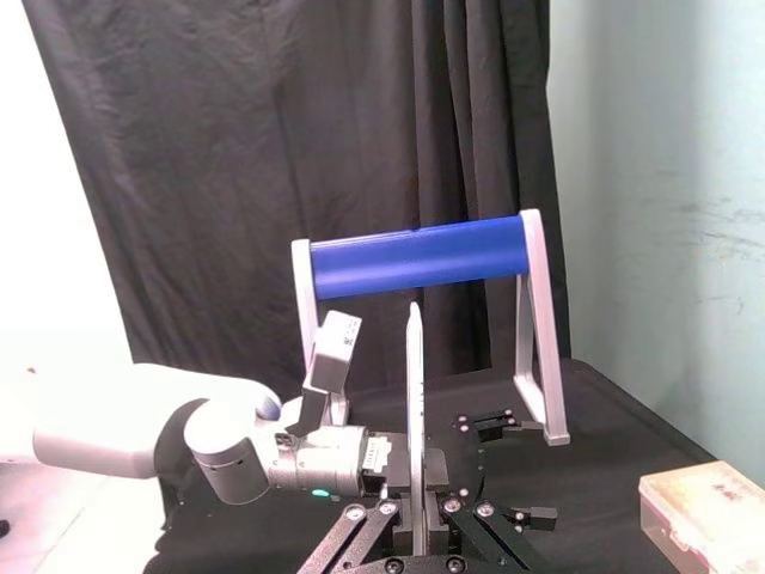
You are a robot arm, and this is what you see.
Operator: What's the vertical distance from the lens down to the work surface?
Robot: The camera is at 13.8 inches.
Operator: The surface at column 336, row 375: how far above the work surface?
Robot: Its height is 8.9 inches.
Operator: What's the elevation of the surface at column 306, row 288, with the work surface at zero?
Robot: It's 9.0 inches up.
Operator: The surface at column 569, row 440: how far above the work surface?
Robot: Its height is 0.0 inches.
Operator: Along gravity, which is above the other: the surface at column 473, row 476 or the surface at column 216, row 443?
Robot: The surface at column 216, row 443 is higher.
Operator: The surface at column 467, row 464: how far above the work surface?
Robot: It's 4.6 inches up.
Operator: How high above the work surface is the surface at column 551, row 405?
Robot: It's 2.0 inches up.
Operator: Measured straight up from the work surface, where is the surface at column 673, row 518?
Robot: Its height is 1.8 inches.
